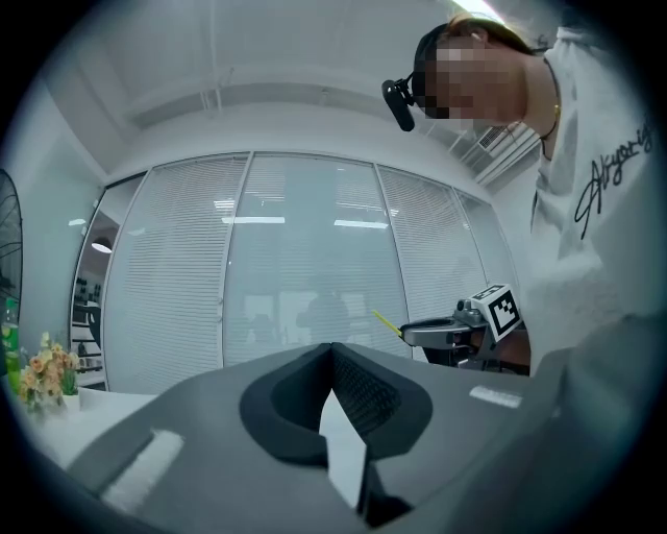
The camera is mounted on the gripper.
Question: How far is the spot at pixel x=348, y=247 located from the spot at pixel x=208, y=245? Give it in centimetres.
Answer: 87.2

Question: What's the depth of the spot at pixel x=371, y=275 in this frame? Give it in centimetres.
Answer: 96.2

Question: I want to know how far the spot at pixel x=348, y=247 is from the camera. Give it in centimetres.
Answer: 98.7

